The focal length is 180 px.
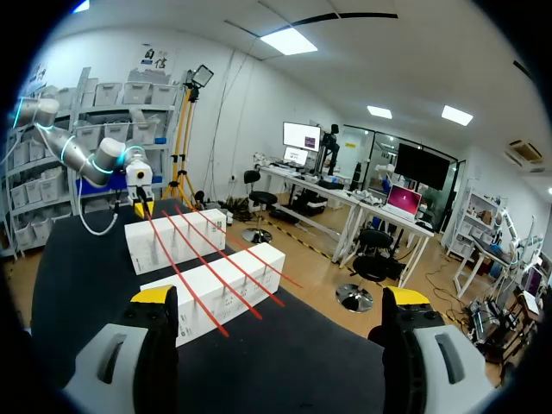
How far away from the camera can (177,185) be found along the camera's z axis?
172.1cm

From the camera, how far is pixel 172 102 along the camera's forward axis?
4.666 ft

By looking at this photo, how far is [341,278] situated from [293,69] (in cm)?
348.2

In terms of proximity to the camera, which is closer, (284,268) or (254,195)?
(284,268)

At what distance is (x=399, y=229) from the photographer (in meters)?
3.00

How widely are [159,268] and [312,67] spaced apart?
11.293 feet

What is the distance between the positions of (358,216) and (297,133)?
4.806 feet

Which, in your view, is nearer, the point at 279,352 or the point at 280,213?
the point at 279,352

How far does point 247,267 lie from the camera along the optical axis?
309 millimetres

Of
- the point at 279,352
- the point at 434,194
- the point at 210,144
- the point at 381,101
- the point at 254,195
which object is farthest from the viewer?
the point at 434,194

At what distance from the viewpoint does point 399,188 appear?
1612 millimetres

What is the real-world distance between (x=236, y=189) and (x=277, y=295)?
2931 millimetres

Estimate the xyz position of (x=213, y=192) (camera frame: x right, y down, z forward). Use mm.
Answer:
(-1085, -292, 2803)

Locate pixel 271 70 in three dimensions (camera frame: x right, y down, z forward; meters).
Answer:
(-0.173, -2.623, 2.655)

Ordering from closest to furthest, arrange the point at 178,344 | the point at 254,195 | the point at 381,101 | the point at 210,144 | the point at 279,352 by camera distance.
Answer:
the point at 178,344, the point at 279,352, the point at 254,195, the point at 210,144, the point at 381,101

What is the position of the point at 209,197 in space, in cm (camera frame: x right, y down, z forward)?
(-114.5, -22.1, 276.5)

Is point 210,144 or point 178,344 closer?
point 178,344

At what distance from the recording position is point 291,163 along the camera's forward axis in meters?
2.49

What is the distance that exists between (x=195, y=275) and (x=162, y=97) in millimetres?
1979

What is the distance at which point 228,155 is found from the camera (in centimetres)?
277.5

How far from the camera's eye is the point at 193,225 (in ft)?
1.36

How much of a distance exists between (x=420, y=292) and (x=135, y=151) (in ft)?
8.72

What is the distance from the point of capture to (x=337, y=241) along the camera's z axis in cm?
244.5
